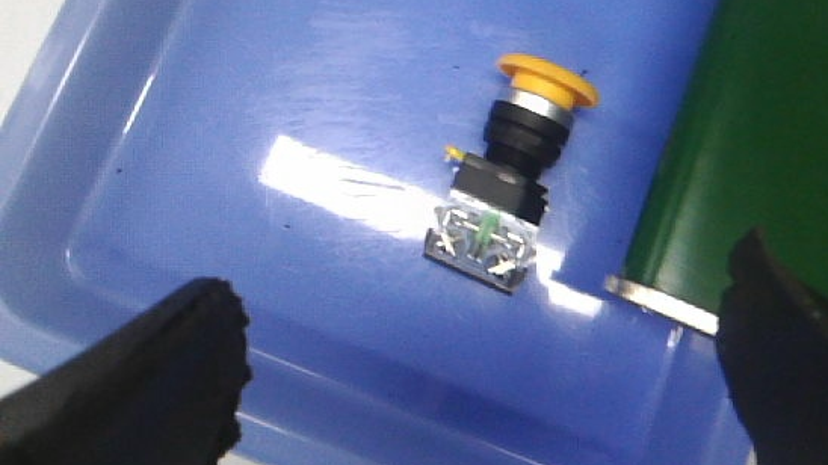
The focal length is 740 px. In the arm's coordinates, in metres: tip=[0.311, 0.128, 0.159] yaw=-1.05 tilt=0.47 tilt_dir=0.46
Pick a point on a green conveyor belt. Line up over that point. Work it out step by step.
Green conveyor belt: pixel (816, 110)
Going straight down, the gripper lands at: (458, 292)
Error right in the picture ≈ 0.096 m
Error up in the picture ≈ 0.058 m
Picture right, in the arm's axes = (cos(yaw), sin(yaw)) = (cos(-1.05), sin(-1.05)) = (0.498, -0.867)
Picture up, in the arm's axes = (-sin(yaw), cos(yaw)) = (0.867, 0.498)
Move = error right * picture right + error up * picture up = 0.096 * (0.498, -0.867) + 0.058 * (0.867, 0.498) = (0.098, -0.054) m
Goal = tip + move = (0.311, 0.128) + (0.098, -0.054) = (0.409, 0.074) m
Distance to move = sqrt(0.098^2 + (-0.054)^2) = 0.112 m
Lined up already (within 0.02 m)? 0.112 >= 0.02, so no
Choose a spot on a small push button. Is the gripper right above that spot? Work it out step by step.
Small push button: pixel (502, 174)
Going straight down, the gripper lands at: (458, 292)
Error right in the picture ≈ 0.013 m
Error up in the picture ≈ 0.041 m
Picture right, in the arm's axes = (cos(yaw), sin(yaw)) = (cos(-1.05), sin(-1.05)) = (0.498, -0.867)
Picture up, in the arm's axes = (-sin(yaw), cos(yaw)) = (0.867, 0.498)
Move = error right * picture right + error up * picture up = 0.013 * (0.498, -0.867) + 0.041 * (0.867, 0.498) = (0.042, 0.009) m
Goal = tip + move = (0.311, 0.128) + (0.042, 0.009) = (0.353, 0.137) m
Distance to move = sqrt(0.042^2 + 0.009^2) = 0.043 m
Lined up (within 0.02 m)? 0.043 >= 0.02, so no
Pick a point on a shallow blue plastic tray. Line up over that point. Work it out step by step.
Shallow blue plastic tray: pixel (228, 49)
Going straight down, the gripper lands at: (458, 292)
Error right in the picture ≈ -0.087 m
Error up in the picture ≈ 0.087 m
Picture right, in the arm's axes = (cos(yaw), sin(yaw)) = (cos(-1.05), sin(-1.05)) = (0.498, -0.867)
Picture up, in the arm's axes = (-sin(yaw), cos(yaw)) = (0.867, 0.498)
Move = error right * picture right + error up * picture up = -0.087 * (0.498, -0.867) + 0.087 * (0.867, 0.498) = (0.032, 0.119) m
Goal = tip + move = (0.311, 0.128) + (0.032, 0.119) = (0.343, 0.247) m
Distance to move = sqrt(0.032^2 + 0.119^2) = 0.123 m
Lined up already (within 0.02 m)? 0.123 >= 0.02, so no
